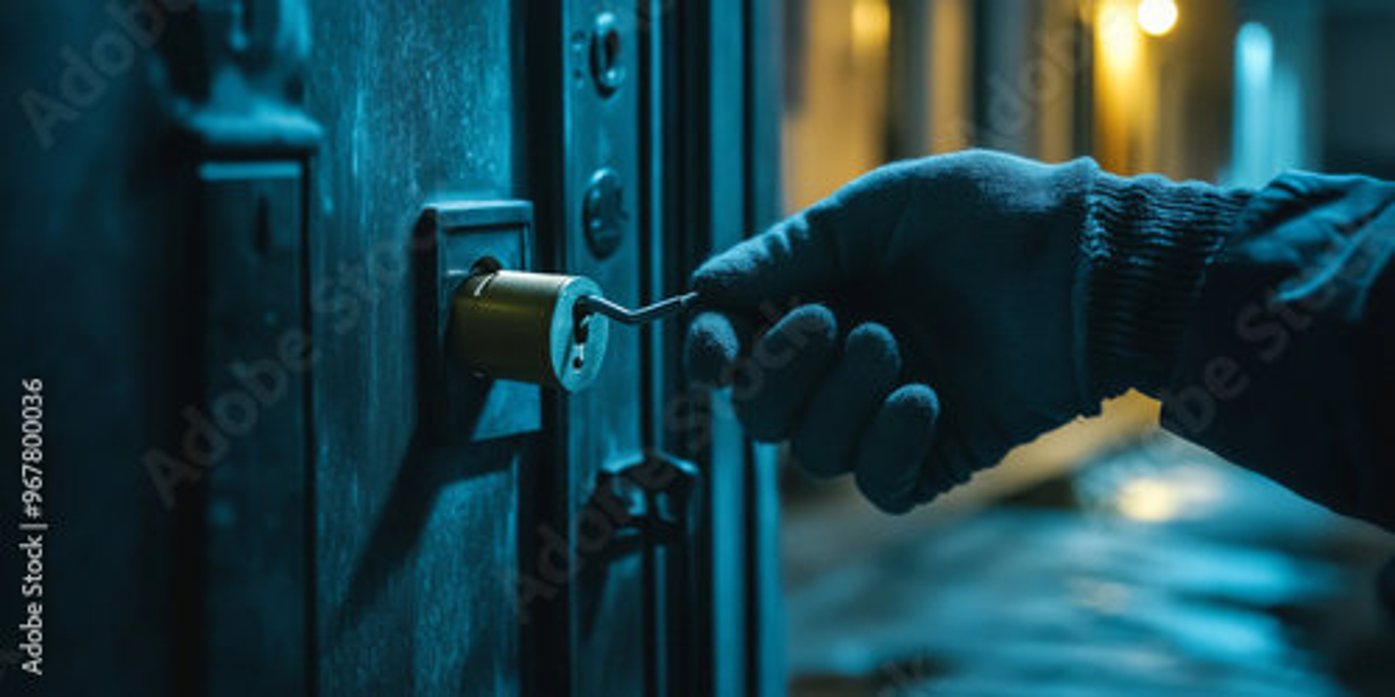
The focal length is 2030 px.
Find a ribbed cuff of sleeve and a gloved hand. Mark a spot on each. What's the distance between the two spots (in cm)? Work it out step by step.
Ribbed cuff of sleeve: pixel (1145, 274), depth ≈ 66.5 cm
Gloved hand: pixel (952, 313), depth ≈ 70.5 cm
Difference across the image ≈ 5.9 cm
Depth difference = 70.5 - 66.5 = 4.0 cm
Straight-line distance = √(difference across the image² + depth difference²) = √(5.9² + 4.0²) = 7.1 cm
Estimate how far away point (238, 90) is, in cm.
52.8
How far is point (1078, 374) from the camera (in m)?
0.686
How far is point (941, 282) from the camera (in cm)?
70.2
